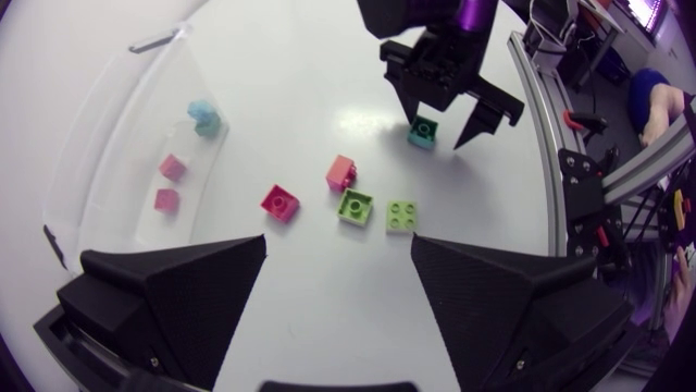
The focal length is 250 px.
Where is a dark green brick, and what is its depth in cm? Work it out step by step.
Pixel: (423, 132)
Edges: (411, 128), (436, 137)
Size in pixels = √((436 - 411)² + (137 - 128)²) = 27 px
True size ≈ 3.3 cm
Distance = focal length · true size / size in pixels = 250 · 3.3 / 27 = 30.6 cm
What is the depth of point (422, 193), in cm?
27.8
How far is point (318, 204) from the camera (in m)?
0.288
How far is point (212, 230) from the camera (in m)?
0.290
